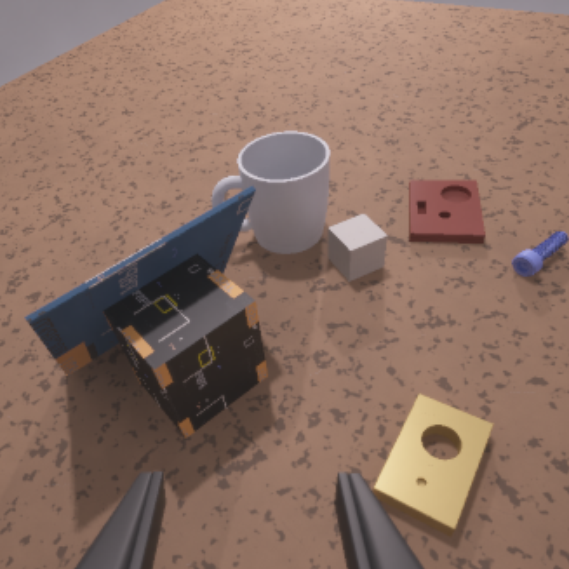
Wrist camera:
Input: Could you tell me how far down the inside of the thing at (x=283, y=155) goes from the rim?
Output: approx. 6.9 centimeters
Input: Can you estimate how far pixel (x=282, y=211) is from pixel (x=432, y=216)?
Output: approx. 13.4 centimeters
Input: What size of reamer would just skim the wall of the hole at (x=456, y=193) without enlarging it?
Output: approx. 2.6 centimeters
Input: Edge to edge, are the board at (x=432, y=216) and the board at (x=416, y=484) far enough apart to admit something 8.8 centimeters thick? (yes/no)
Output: yes
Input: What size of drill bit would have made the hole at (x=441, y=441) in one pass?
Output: approx. 2.2 centimeters
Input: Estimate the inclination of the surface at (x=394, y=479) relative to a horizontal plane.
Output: approx. 0 deg
